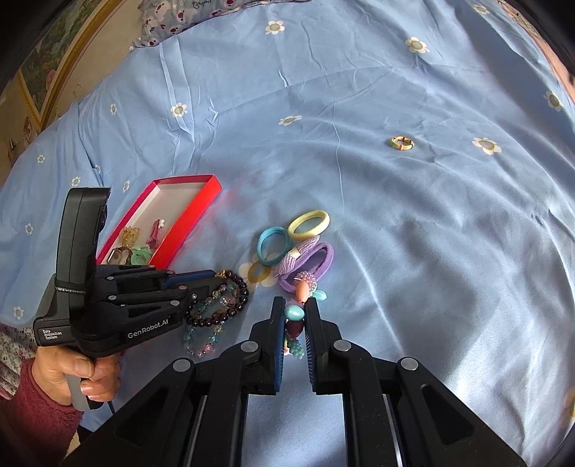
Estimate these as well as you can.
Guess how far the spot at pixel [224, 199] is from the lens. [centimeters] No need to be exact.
29cm
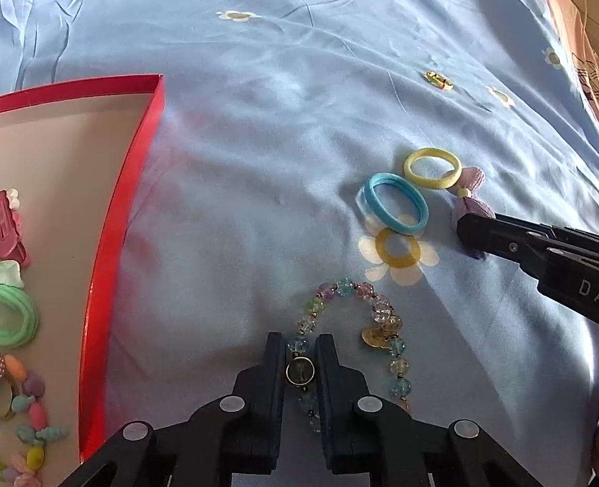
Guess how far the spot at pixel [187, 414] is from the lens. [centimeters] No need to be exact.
10cm
